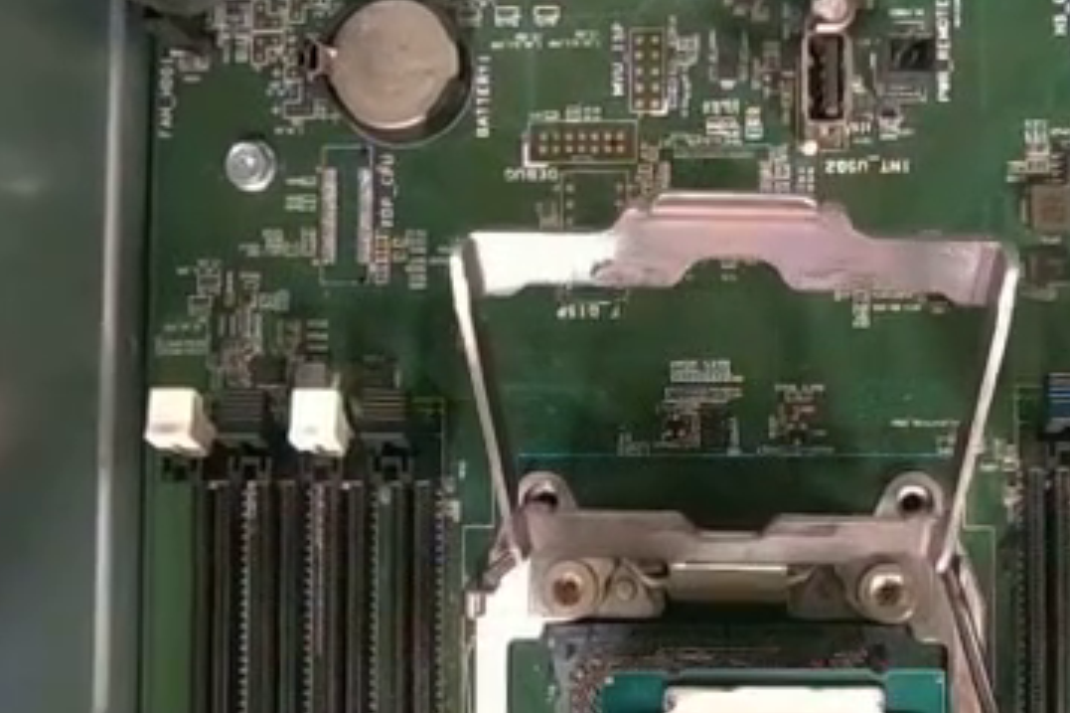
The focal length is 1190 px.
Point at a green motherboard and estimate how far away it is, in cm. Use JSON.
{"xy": [648, 19], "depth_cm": 18.3}
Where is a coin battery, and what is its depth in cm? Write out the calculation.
Pixel: (388, 61)
Edges: (347, 10), (449, 126)
Apparent span = √((449 - 347)² + (126 - 10)²) = 154 px
Physical span ≈ 2.3 cm
Distance from the camera = focal length · physical span / apparent span = 1190 · 2.3 / 154 = 17.8 cm
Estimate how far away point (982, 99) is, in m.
0.181
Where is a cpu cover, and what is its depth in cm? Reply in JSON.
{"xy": [734, 255], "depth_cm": 18.2}
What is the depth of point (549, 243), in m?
0.182
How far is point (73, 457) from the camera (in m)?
0.169
